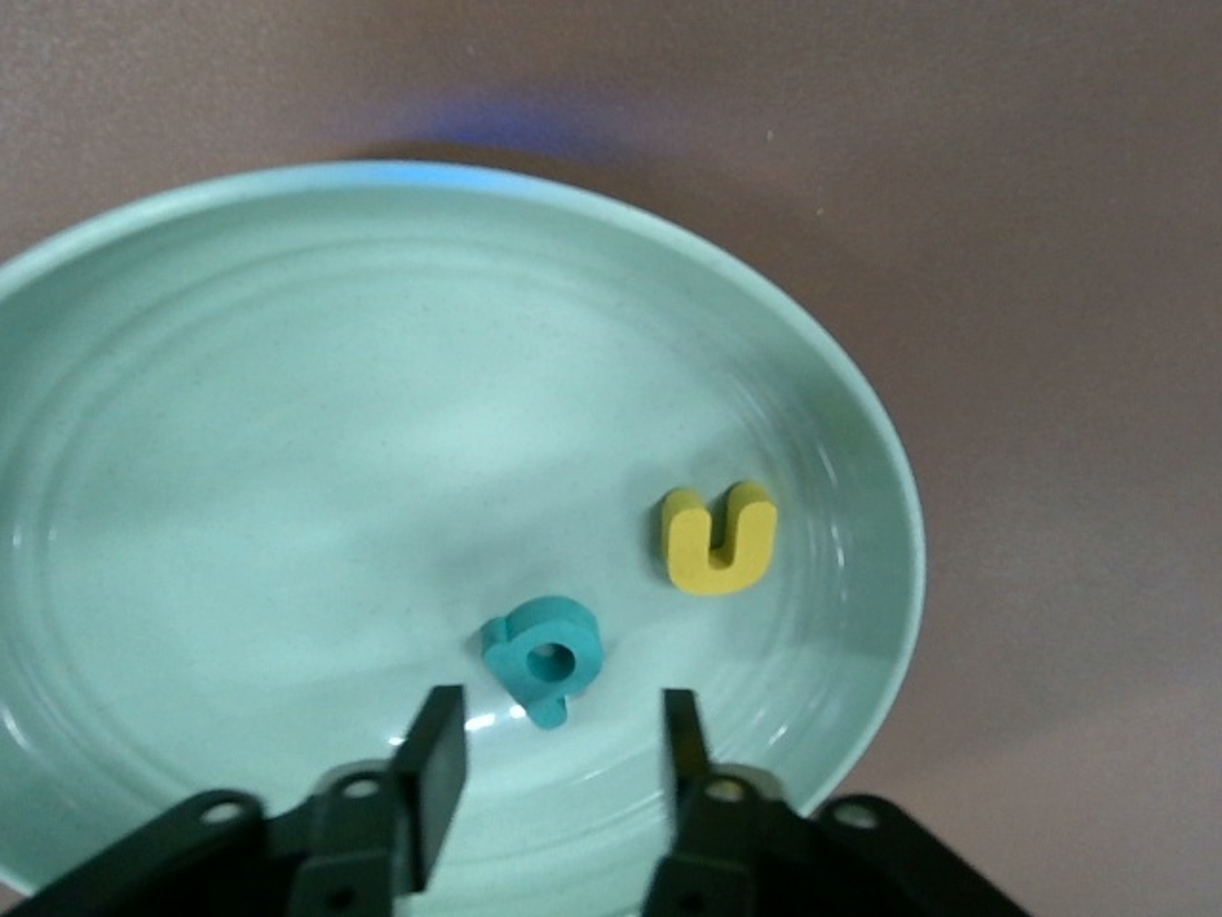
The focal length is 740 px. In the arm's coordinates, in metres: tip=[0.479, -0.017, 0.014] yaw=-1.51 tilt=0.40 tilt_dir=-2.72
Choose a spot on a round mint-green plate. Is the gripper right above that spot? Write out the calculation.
Round mint-green plate: at (333, 411)
Spot straight below the gripper: (563, 703)
Offset right in the image ~ -0.040 m
Offset up in the image ~ 0.075 m
Image right, in the arm's axes = (cos(yaw), sin(yaw)) = (cos(-1.51), sin(-1.51)) = (0.061, -0.998)
Image up, in the arm's axes = (-sin(yaw), cos(yaw)) = (0.998, 0.061)
Move = offset right * image right + offset up * image up = -0.040 * (0.061, -0.998) + 0.075 * (0.998, 0.061) = (0.072, 0.044) m
Goal = tip + move = (0.479, -0.017) + (0.072, 0.044) = (0.551, 0.027) m
Length of the move = sqrt(0.072**2 + 0.044**2) = 0.084 m
Lined up (within 0.02 m)? 0.084 >= 0.02, so no
